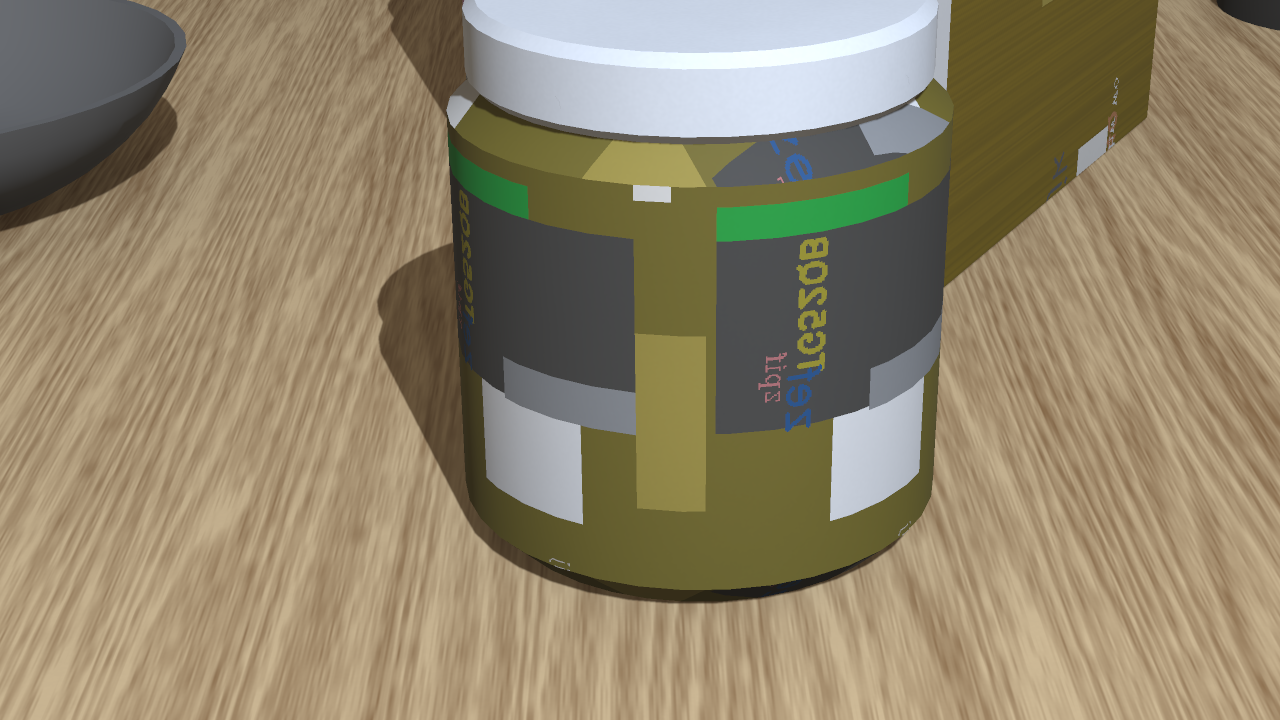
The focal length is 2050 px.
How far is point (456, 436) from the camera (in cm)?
41.8
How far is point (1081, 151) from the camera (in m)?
0.552
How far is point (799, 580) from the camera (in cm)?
35.4
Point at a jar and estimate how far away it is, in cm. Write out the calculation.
Position in the image: (699, 284)
Endpoints: (456, 301), (942, 301)
Size in the image = 942 - 456 = 486 px
Actual size: about 8.5 cm
Depth = focal length * actual size / size in the image = 2050 * 8.5 / 486 = 35.9 cm
